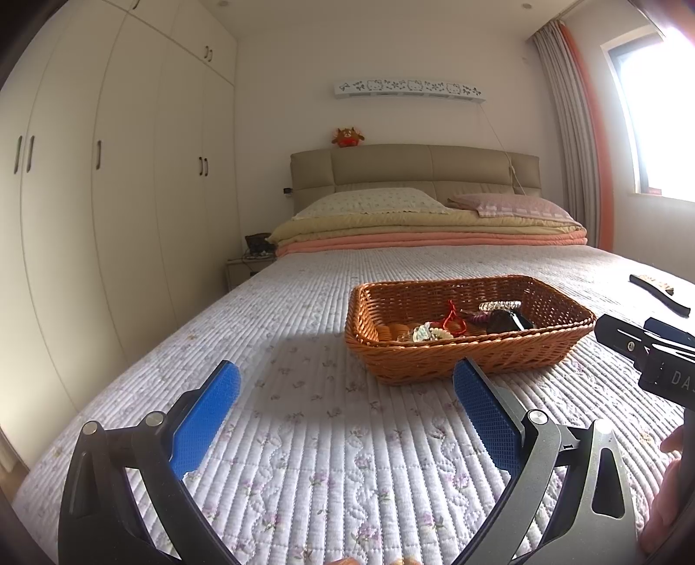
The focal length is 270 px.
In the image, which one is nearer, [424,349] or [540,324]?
[424,349]

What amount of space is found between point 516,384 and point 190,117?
1895mm

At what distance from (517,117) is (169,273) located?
8.940 feet

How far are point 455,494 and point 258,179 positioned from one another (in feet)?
7.022

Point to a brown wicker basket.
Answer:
(474, 351)

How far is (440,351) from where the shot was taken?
207 mm

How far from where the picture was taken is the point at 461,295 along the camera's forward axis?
0.371 meters

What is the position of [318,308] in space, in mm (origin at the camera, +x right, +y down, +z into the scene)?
(-54, 37, 490)

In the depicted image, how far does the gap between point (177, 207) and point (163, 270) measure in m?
0.372

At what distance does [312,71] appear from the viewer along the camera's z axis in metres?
1.591

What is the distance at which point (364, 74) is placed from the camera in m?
1.578

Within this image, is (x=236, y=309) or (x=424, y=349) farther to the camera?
(x=236, y=309)

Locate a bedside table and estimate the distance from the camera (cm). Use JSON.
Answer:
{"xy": [246, 270], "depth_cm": 171.1}

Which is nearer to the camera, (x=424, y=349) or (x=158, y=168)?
(x=424, y=349)

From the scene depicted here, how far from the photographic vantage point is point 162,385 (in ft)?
0.845

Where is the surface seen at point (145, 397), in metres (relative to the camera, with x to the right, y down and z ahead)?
(-0.239, 0.129, 0.230)

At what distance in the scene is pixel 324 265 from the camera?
2.881 ft

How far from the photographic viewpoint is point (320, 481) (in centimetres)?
15.2

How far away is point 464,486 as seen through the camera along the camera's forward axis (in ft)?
0.433
